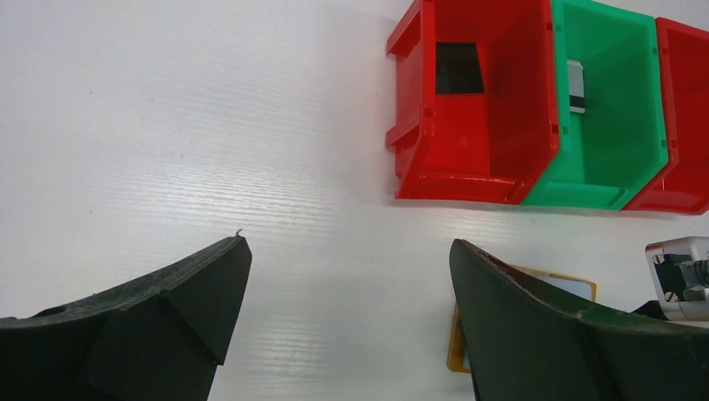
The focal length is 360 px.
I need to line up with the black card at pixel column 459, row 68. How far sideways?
Should be 4 inches to the right.

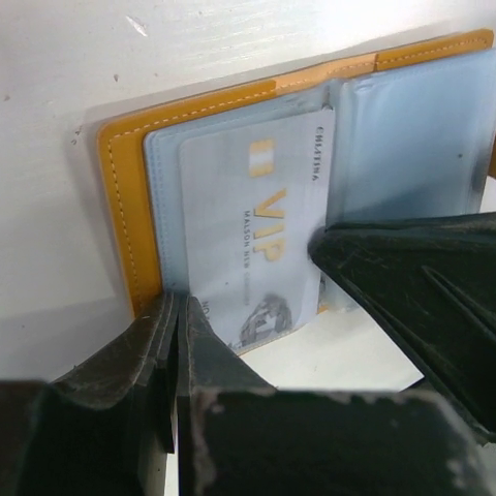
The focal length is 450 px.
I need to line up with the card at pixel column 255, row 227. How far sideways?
Should be 1 inch to the right.

